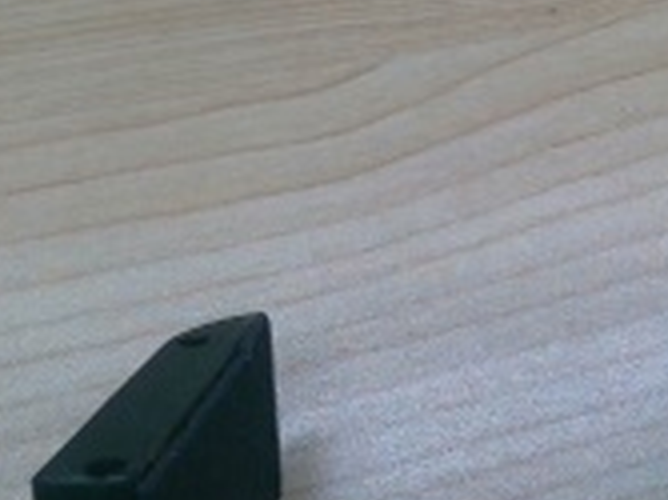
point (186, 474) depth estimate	7 cm
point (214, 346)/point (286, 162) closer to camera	point (214, 346)
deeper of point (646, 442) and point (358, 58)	point (358, 58)
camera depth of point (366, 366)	12 cm
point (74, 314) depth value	13 cm
